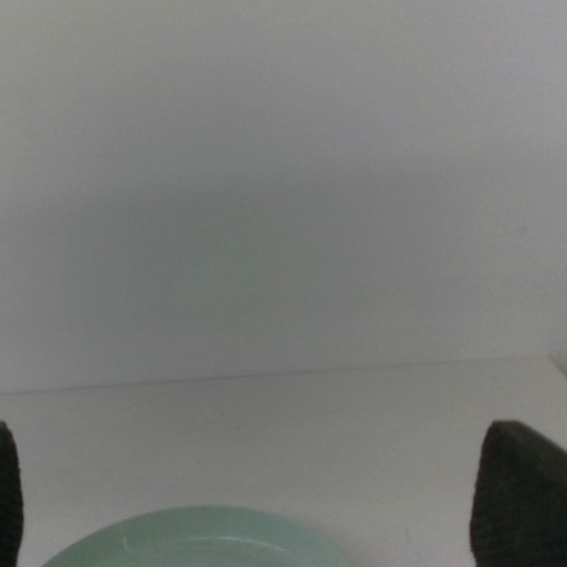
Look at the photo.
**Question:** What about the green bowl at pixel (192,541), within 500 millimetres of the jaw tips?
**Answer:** Yes

